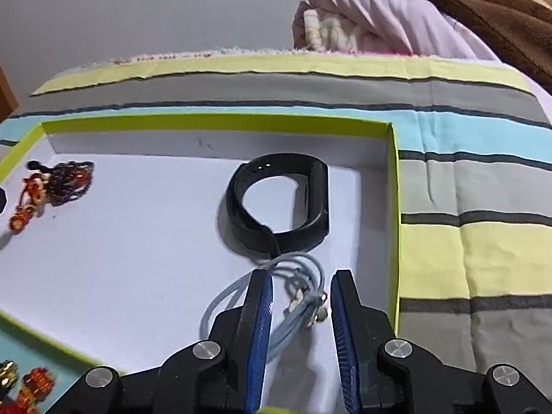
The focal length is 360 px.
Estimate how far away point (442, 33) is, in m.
0.404
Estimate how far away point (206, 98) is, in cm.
28.6
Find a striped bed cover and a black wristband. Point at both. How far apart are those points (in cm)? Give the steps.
Striped bed cover: pixel (507, 275), depth ≈ 14.7 cm
Black wristband: pixel (251, 233), depth ≈ 16.5 cm
Gap in the image plane ≈ 12.5 cm
Depth gap = 16.5 - 14.7 = 1.8 cm
Total distance = √(gap in the image plane² + depth gap²) = √(12.5² + 1.8²) = 12.6 cm
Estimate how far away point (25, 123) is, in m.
0.310
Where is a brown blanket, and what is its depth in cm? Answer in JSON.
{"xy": [543, 27], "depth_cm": 39.2}
